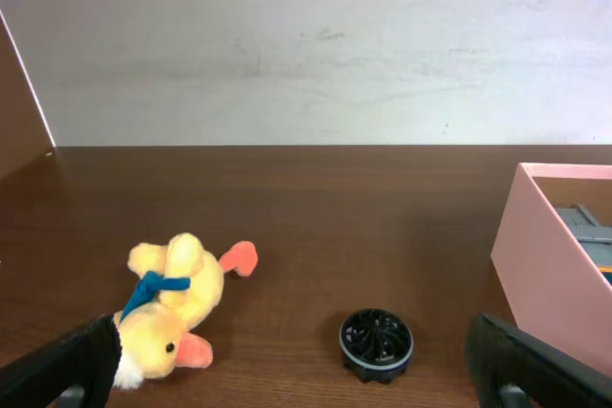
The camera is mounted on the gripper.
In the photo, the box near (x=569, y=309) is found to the right of the gripper.
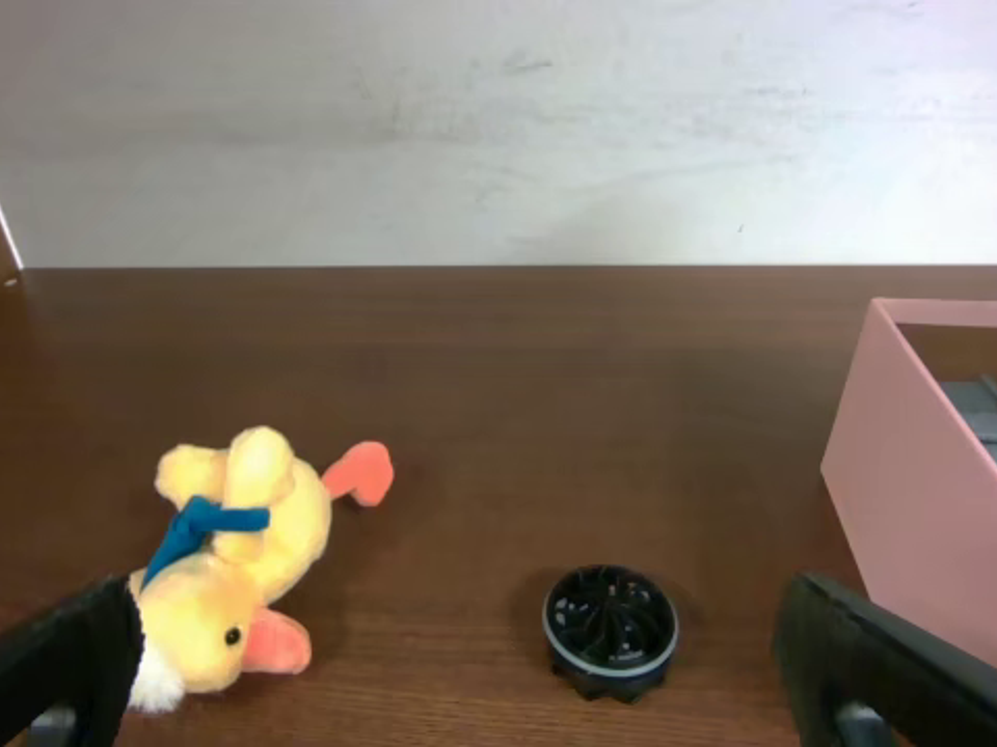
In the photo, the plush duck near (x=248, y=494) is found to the left of the gripper.
